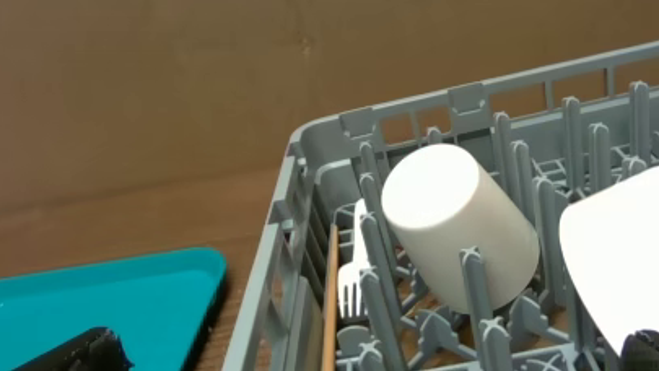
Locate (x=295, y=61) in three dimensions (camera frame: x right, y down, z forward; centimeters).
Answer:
(-3.7, -14.1, 59.6)

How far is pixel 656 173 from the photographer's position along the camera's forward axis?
0.730 ft

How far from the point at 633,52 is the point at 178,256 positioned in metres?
0.429

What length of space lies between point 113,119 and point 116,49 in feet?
0.301

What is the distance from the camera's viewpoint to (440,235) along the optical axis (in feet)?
0.900

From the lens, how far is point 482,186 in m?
0.278

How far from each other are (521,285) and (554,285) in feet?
0.116

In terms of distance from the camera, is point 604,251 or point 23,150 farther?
point 23,150

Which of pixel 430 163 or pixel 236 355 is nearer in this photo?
pixel 236 355

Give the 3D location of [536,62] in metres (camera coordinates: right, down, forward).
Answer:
(0.225, -0.133, 0.552)

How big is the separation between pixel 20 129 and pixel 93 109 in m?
0.111

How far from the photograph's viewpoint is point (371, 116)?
458 millimetres

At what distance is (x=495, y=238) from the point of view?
0.286 metres

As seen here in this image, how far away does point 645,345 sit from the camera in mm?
84

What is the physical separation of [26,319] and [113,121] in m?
0.266

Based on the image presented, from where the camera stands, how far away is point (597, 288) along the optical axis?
0.194 meters

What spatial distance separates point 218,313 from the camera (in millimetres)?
431

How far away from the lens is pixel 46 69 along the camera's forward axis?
65.2 centimetres

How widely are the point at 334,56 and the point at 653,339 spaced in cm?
53.3

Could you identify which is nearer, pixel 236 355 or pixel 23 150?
pixel 236 355

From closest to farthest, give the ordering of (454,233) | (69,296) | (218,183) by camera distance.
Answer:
1. (454,233)
2. (69,296)
3. (218,183)

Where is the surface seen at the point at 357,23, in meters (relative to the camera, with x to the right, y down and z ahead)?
(0.031, -0.175, 0.565)

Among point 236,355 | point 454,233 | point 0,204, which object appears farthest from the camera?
point 0,204
